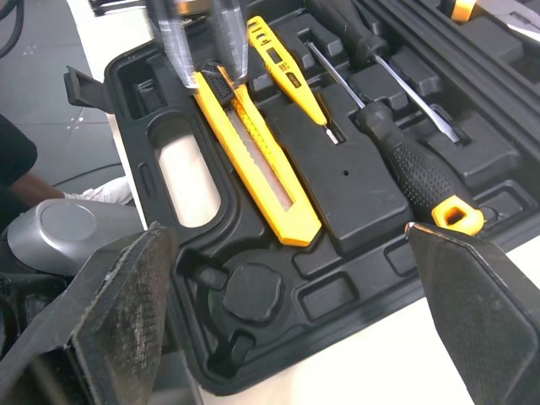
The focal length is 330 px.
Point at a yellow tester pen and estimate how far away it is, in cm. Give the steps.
Pixel: (283, 63)
Edges: (275, 81), (297, 65)
Apparent size = √((297 - 275)² + (81 - 65)²) = 27 px
Actual size ≈ 1.7 cm
Depth = focal length · actual size / apparent size = 330 · 1.7 / 27 = 20.8 cm
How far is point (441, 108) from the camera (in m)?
0.189
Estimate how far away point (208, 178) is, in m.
0.214
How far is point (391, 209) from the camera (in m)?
0.157
